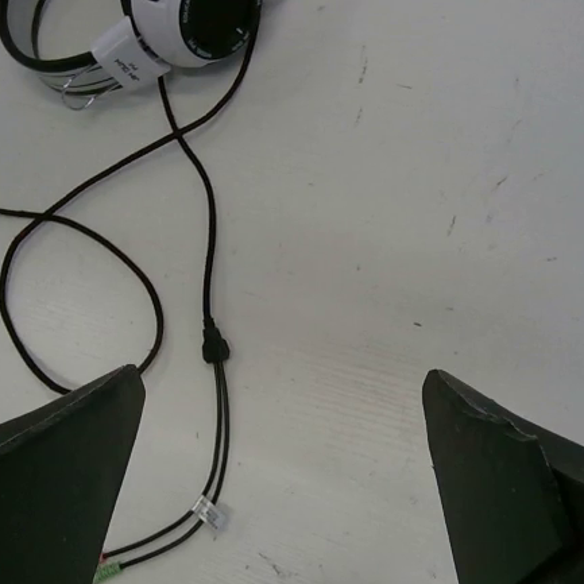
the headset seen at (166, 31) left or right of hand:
left
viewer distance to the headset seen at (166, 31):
13.1 in
